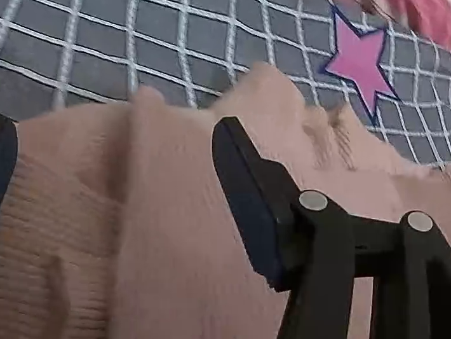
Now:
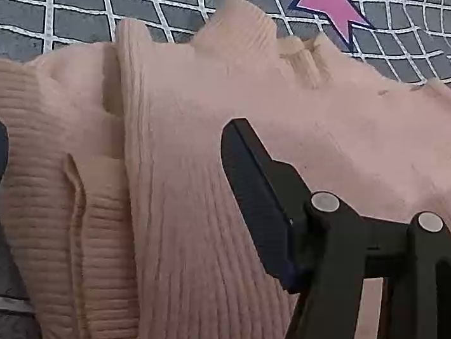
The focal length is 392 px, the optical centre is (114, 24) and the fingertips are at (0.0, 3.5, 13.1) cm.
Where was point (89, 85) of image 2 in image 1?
[98, 162]
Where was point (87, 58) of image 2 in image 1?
[97, 125]
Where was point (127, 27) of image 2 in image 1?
[144, 97]
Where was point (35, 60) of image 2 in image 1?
[41, 120]
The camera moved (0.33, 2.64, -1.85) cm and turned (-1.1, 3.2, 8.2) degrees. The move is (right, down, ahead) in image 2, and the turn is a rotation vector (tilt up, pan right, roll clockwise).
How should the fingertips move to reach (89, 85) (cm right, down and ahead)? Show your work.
Same point in image 1: (98, 162)
Lens distortion: small
With the camera's turn undone = (98, 162) rotated by (1.1, -3.2, -8.2) degrees = (96, 156)
Disparity in y = 156 - 85 = 71 px
Pixels from centre = 156 - 24 = 132 px
Depth = (focal length × move down - pixels from centre × move ahead) / disparity = (392 × 2.64 - 132 × (-1.85)) / 71 = (1034.88 - (-244.2)) / 71 = 1279.08 / 71 = 18.0 cm
Right of the camera = (x - centre x) × depth / focal length = (89 - 114) × 18.0 / 392 = -1.1 cm
Down from the camera = (y - centre y) × depth / focal length = (85 - 24) × 18.0 / 392 = 2.8 cm
Offset = (right, down, depth) - fingertips = (-1.1, 2.8, 18.0) - (0.0, 3.5, 13.1) = (-1.1, -0.7, 4.9) cm
If I closed now, would that point be between the fingertips? no
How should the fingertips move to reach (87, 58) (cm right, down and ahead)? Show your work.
Same point in image 1: (97, 125)
Lens distortion: small
With the camera's turn undone = (97, 125) rotated by (1.1, -3.2, -8.2) degrees = (89, 120)
Disparity in y = 120 - 58 = 62 px
Pixels from centre = 120 - 24 = 96 px
Depth = (focal length × move down - pixels from centre × move ahead) / disparity = (392 × 2.64 - 96 × (-1.85)) / 62 = (1034.88 - (-177.6)) / 62 = 1212.48 / 62 = 19.6 cm
Right of the camera = (x - centre x) × depth / focal length = (87 - 114) × 19.6 / 392 = -1.4 cm
Down from the camera = (y - centre y) × depth / focal length = (58 - 24) × 19.6 / 392 = 1.7 cm
Offset = (right, down, depth) - fingertips = (-1.4, 1.7, 19.6) - (0.0, 3.5, 13.1) = (-1.4, -1.8, 6.5) cm
If I closed now, would that point be between the fingertips? no
